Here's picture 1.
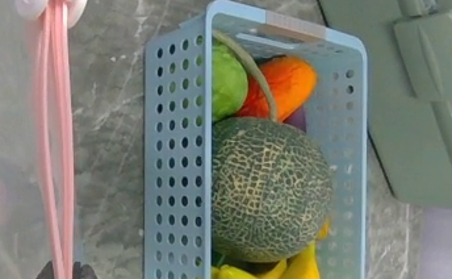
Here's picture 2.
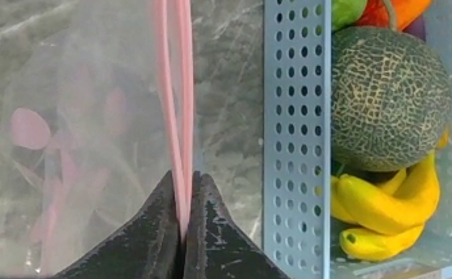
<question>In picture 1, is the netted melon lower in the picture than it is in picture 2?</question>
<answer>Yes.</answer>
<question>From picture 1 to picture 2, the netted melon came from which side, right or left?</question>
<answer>Left.</answer>
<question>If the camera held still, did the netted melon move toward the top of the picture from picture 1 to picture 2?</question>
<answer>Yes.</answer>
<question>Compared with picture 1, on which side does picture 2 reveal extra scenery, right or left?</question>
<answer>Left.</answer>
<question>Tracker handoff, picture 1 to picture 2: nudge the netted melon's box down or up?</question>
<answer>Up.</answer>
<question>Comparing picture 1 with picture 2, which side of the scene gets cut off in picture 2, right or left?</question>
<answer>Right.</answer>
